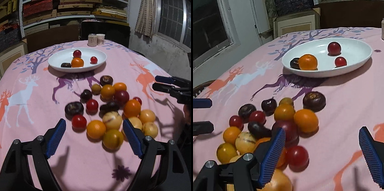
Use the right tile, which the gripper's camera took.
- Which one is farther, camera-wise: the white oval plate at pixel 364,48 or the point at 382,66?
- That's the white oval plate at pixel 364,48.
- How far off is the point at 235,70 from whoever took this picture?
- 21.2 in from the camera.
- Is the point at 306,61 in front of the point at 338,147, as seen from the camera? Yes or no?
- No
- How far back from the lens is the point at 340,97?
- 10.0 in from the camera.
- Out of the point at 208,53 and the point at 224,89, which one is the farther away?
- The point at 208,53 is more distant.
